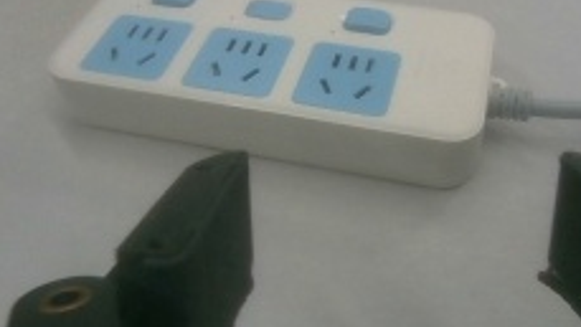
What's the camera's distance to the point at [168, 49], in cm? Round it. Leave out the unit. 22
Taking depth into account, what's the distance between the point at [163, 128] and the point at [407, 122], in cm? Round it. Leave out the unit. 9
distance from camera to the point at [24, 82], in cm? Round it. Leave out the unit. 26
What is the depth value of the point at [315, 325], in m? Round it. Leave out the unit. 0.18
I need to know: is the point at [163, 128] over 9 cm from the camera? Yes.
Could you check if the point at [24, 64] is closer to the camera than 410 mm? Yes.
